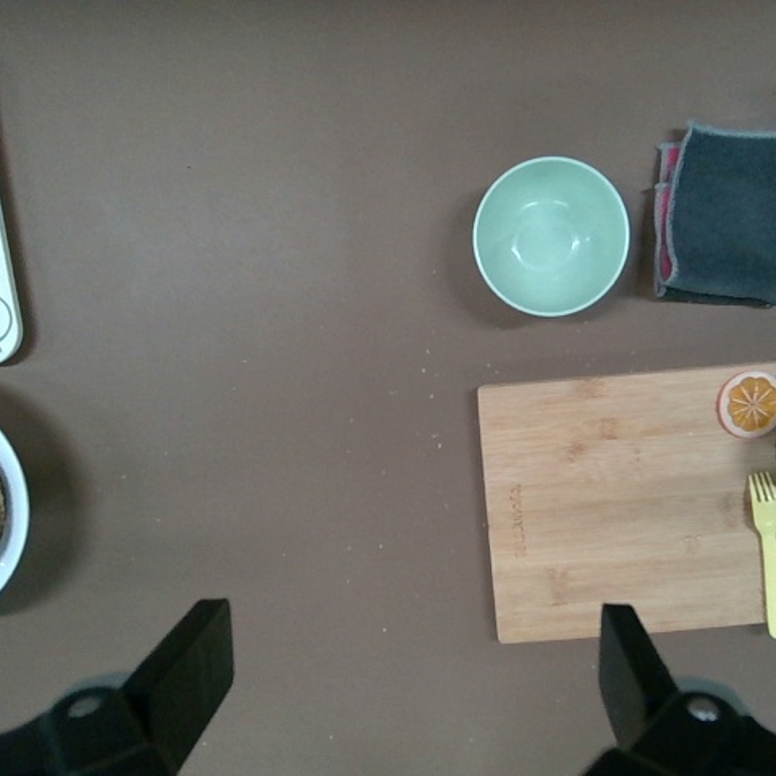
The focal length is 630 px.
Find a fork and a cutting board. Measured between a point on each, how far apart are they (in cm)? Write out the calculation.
Fork: pixel (767, 505), depth ~ 53.5 cm
Cutting board: pixel (615, 476), depth ~ 54.3 cm
Difference in the image plane ~ 13.2 cm
Depth difference = 54.3 - 53.5 = 0.8 cm
Straight-line distance = sqrt(difference in the image plane**2 + depth difference**2) = sqrt(13.2**2 + 0.8**2) = 13.2 cm
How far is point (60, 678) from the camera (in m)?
0.590
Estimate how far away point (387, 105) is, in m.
0.512
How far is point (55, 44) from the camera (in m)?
0.508
